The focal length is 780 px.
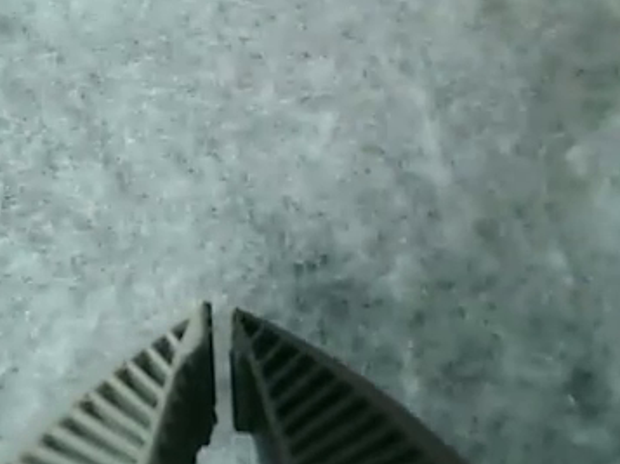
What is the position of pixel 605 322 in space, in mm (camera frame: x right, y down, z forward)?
(55, 17, 148)

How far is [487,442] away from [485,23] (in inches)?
3.29

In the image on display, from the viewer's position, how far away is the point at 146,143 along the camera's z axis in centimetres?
16.7

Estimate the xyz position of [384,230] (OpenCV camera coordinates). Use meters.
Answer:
(0.015, 0.000, 0.157)

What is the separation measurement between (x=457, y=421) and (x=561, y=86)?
0.069 metres

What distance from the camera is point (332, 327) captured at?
0.505 feet

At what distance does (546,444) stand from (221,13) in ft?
0.360

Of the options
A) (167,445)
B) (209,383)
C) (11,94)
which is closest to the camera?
(167,445)

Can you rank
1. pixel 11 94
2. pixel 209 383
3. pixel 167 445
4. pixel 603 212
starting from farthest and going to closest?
1. pixel 11 94
2. pixel 603 212
3. pixel 209 383
4. pixel 167 445

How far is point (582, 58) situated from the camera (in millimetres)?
159

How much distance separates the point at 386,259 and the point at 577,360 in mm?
39

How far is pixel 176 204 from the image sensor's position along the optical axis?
163 mm

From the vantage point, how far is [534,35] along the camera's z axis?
0.161m

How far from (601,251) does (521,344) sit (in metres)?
0.024

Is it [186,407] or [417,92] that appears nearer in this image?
[186,407]

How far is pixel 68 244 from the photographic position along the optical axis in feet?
0.540

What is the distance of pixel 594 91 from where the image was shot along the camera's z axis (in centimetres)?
15.7

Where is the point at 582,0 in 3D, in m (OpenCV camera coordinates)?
(0.056, -0.048, 0.161)

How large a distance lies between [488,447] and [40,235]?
10.0cm

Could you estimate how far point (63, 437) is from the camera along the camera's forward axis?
9.6 cm

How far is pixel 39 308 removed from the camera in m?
0.163

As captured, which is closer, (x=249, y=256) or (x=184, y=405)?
(x=184, y=405)

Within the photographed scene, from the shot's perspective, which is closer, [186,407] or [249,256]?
[186,407]
